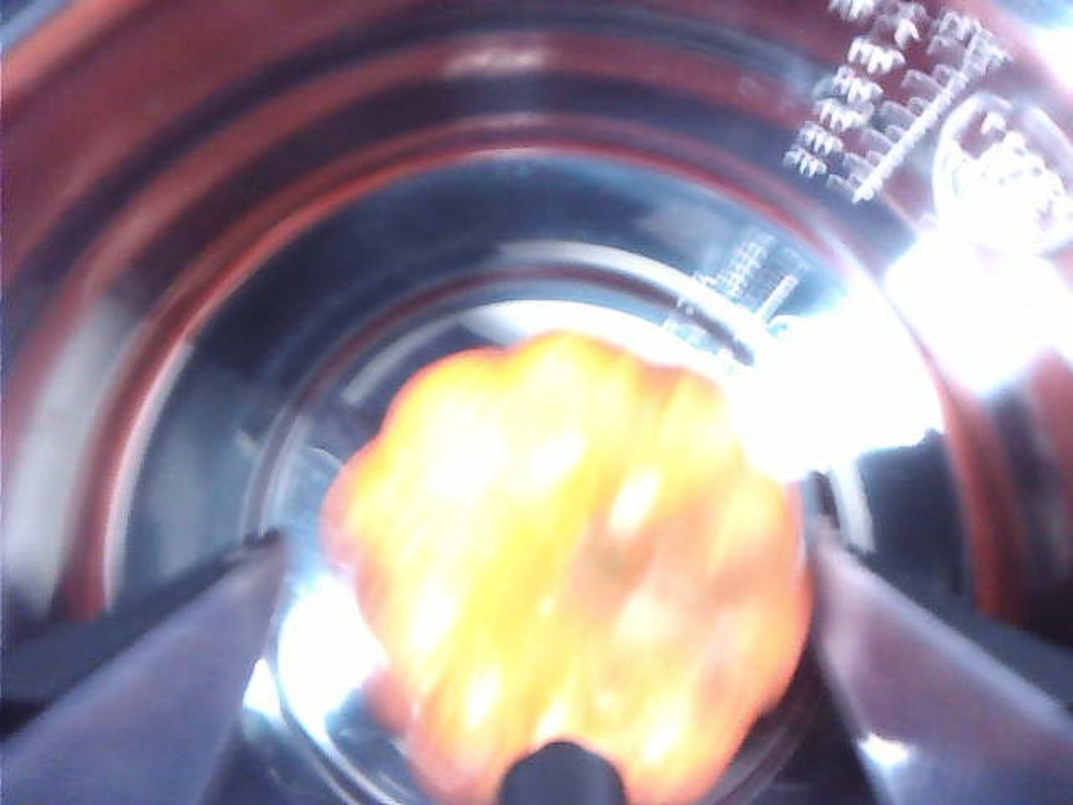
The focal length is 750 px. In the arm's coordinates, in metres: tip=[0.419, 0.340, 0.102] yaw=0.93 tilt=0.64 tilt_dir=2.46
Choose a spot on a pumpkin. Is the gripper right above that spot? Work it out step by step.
Pumpkin: pixel (572, 562)
Going straight down, the gripper lands at: (549, 546)
Error right in the image: about 0.001 m
Error up in the image: about -0.005 m
Image right, in the arm's axes = (cos(yaw), sin(yaw)) = (cos(0.93), sin(0.93)) = (0.598, 0.802)
Image up, in the arm's axes = (-sin(yaw), cos(yaw)) = (-0.802, 0.598)
Move = error right * image right + error up * image up = 0.001 * (0.598, 0.802) + (-0.005) * (-0.802, 0.598) = (0.005, -0.002) m
Target = tip + move = (0.419, 0.340) + (0.005, -0.002) = (0.424, 0.338) m
Distance to move = sqrt(0.005^2 + (-0.002)^2) = 0.005 m
Lined up (within 0.02 m)? 0.005 < 0.02, so yes
